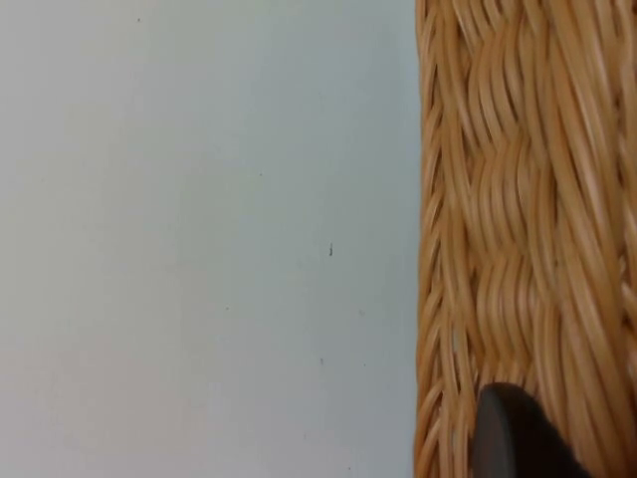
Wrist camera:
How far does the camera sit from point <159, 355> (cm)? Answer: 27.4 centimeters.
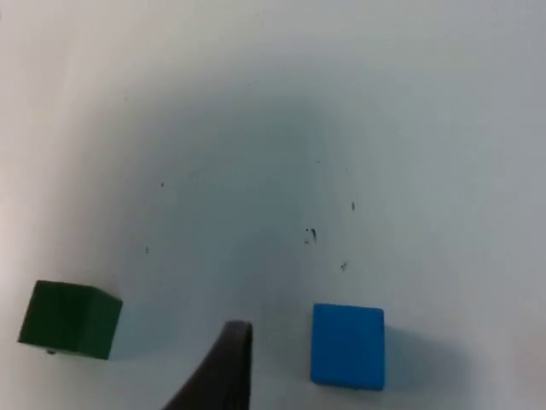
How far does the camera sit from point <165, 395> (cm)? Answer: 40.8 centimeters.
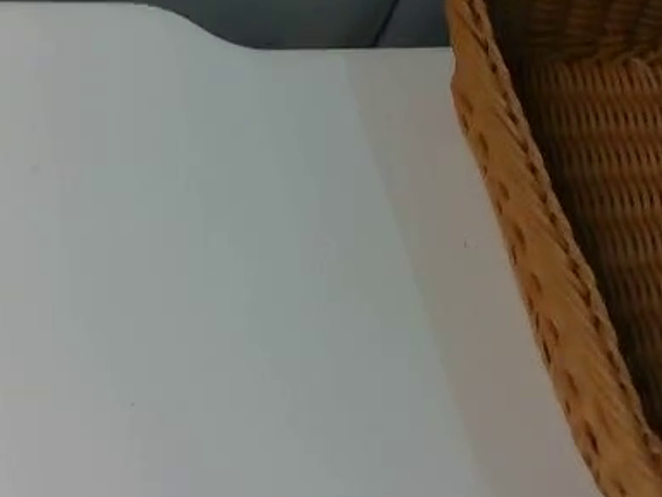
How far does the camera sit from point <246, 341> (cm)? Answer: 44.2 centimeters.
